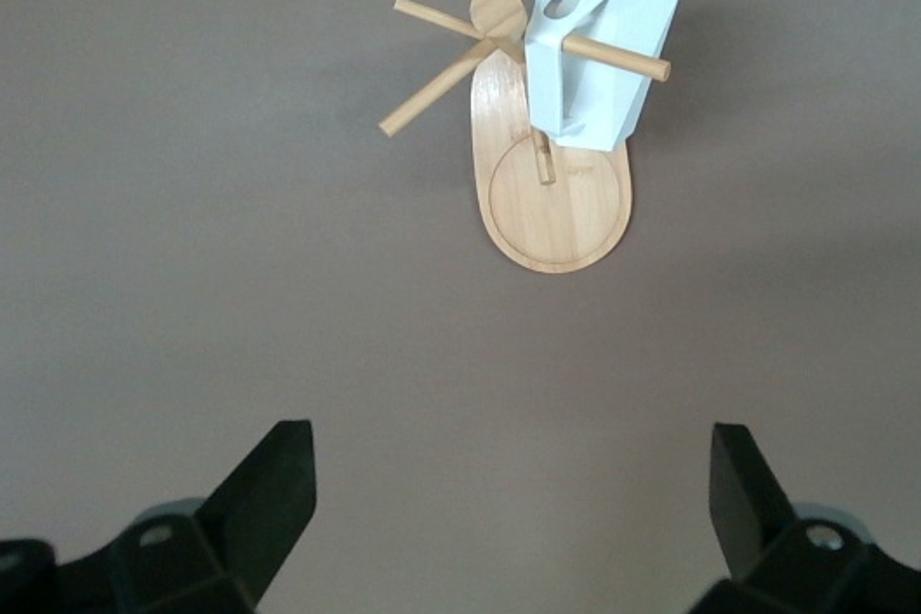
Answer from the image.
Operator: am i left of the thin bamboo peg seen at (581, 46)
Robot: yes
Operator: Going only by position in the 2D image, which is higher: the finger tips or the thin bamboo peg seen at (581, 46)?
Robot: the thin bamboo peg seen at (581, 46)
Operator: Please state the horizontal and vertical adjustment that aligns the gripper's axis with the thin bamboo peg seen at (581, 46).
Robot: 2 centimetres right; 13 centimetres up
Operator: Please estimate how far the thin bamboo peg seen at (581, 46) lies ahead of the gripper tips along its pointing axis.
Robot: 18 centimetres
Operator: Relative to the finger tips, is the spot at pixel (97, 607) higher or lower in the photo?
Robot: lower
